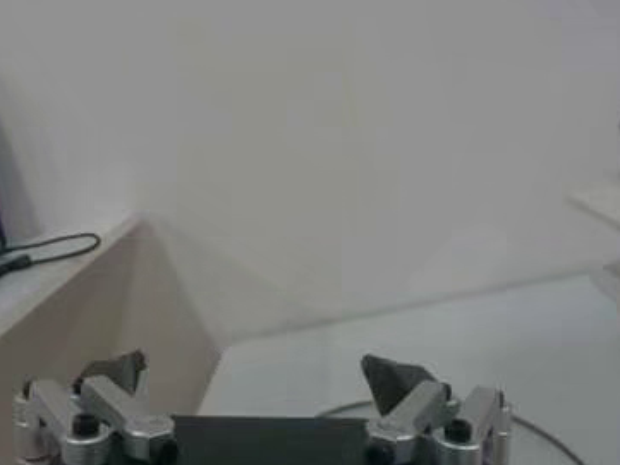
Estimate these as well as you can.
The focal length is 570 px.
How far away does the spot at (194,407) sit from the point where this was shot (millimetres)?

785

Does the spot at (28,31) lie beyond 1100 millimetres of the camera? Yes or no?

no

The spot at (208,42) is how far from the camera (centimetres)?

65.6

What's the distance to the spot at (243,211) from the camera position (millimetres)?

708

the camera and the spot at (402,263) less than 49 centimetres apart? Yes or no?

no

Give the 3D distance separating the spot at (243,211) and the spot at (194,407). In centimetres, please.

29.4

